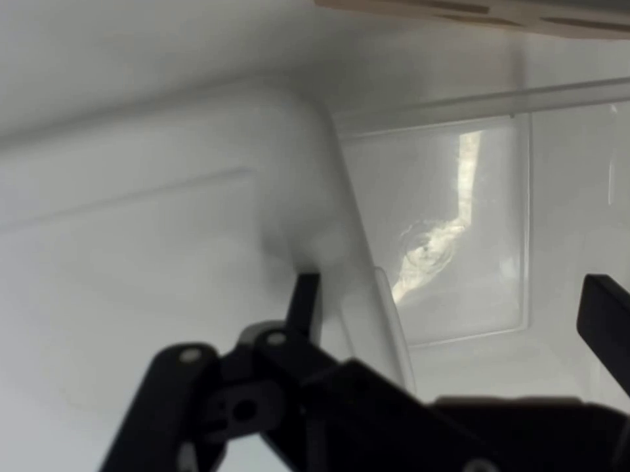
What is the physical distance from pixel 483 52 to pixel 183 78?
0.160 metres

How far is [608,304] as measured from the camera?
0.134 meters

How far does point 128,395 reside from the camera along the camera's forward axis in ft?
0.603

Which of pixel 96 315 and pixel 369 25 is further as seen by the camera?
pixel 369 25

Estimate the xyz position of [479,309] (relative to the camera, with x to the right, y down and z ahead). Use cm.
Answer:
(10.9, 4.9, 31.0)

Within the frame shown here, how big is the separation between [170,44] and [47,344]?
159mm

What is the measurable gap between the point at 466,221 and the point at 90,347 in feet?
0.685

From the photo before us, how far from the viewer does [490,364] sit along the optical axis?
0.326 metres

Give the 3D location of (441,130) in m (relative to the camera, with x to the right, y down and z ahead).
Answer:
(0.072, -0.060, 0.267)

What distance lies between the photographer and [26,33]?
25.7 cm

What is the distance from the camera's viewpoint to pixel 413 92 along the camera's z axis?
0.260 metres

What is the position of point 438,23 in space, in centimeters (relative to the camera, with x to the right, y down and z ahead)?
(6.4, -11.1, 24.7)

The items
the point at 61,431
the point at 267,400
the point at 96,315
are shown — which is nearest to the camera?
the point at 267,400

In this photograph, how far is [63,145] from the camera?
0.475 feet

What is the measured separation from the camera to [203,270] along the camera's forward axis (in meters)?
0.161

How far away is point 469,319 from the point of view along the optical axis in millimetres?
312

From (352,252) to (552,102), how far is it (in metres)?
0.178

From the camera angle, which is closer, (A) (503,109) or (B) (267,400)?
(B) (267,400)

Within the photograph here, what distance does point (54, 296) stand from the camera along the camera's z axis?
0.550 feet

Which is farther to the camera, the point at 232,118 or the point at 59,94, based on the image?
the point at 59,94

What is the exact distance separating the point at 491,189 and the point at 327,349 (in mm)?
163

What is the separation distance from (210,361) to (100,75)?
0.210 meters

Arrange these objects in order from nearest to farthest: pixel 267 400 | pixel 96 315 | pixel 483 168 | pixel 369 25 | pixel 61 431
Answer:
pixel 267 400 < pixel 96 315 < pixel 61 431 < pixel 369 25 < pixel 483 168
